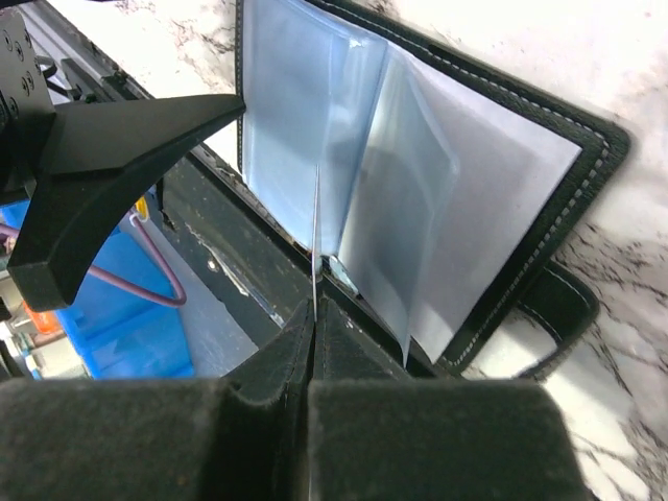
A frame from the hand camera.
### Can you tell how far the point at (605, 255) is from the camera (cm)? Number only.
10.7

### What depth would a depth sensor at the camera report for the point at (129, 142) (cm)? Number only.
15.6

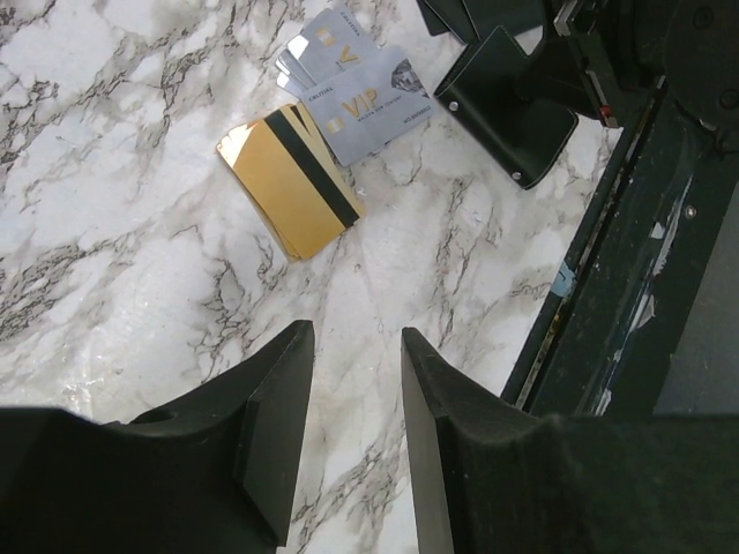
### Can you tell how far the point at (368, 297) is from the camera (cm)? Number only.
31.0

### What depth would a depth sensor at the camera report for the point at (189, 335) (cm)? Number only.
26.8

